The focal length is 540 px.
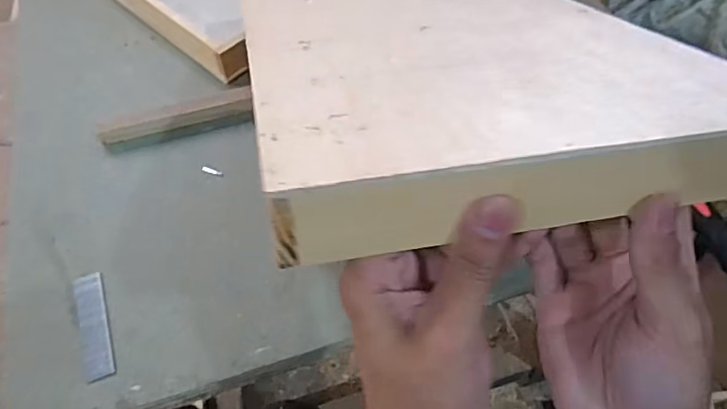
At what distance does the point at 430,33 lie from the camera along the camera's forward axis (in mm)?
341

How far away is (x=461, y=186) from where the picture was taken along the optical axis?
205 millimetres

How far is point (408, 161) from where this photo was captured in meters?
0.201

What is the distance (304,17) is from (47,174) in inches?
10.58

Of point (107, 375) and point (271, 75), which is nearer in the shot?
point (271, 75)

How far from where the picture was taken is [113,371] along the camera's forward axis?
377mm

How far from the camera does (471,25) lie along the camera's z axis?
35.5 centimetres

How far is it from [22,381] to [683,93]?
44.3cm

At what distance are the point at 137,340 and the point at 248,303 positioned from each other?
82 millimetres

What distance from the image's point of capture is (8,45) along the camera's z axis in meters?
0.567

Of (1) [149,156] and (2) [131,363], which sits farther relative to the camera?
(1) [149,156]

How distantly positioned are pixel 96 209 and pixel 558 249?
1.224ft

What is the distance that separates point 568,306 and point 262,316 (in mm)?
222

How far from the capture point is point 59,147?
486mm

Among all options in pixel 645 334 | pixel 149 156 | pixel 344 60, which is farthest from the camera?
pixel 149 156

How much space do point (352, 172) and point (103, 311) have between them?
29.2cm

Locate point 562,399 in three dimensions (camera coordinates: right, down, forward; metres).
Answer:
(0.096, 0.094, 0.261)

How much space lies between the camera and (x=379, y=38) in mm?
337

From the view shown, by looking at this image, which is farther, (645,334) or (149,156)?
(149,156)

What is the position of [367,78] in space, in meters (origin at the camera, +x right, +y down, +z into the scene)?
(0.002, -0.064, 0.277)

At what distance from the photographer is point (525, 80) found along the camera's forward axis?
26.7 cm

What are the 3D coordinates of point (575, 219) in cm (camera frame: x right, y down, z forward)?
(8.7, 0.6, 22.3)

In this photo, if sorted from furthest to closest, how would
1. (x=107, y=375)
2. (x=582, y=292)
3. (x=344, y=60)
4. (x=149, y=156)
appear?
(x=149, y=156), (x=107, y=375), (x=344, y=60), (x=582, y=292)
